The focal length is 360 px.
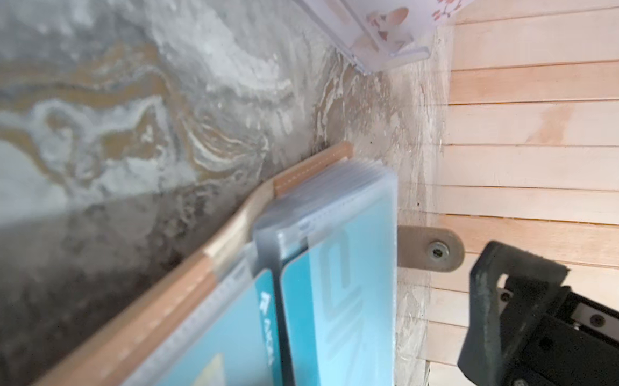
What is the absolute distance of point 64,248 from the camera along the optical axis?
0.185 ft

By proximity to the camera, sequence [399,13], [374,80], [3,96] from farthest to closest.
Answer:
1. [374,80]
2. [399,13]
3. [3,96]

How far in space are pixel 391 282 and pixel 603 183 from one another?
2.083ft

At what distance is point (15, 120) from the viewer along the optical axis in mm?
51

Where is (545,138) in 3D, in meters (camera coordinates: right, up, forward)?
(0.402, 0.084, 0.607)

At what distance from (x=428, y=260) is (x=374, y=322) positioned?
0.183 feet

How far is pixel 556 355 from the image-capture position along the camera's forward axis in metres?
0.150

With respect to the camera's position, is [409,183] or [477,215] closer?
[409,183]

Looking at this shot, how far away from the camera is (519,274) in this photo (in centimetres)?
13.6

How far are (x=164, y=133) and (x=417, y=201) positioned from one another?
1.057 ft

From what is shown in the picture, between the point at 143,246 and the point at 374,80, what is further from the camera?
the point at 374,80

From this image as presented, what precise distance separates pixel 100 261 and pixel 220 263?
0.020 m

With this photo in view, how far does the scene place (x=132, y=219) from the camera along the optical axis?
67 mm

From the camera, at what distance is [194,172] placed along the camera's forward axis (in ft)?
0.265

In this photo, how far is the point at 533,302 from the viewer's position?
15.2 centimetres

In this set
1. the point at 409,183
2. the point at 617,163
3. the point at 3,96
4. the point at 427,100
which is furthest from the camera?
the point at 617,163

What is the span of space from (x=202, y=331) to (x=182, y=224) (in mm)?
24

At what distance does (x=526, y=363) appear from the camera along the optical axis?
0.508 feet

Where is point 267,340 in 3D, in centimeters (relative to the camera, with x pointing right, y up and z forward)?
(-0.9, -3.1, 7.9)

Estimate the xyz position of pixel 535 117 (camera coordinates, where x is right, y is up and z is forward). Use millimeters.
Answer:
(387, 118, 613)

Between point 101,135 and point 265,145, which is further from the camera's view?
point 265,145

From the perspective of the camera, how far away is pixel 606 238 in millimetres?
571
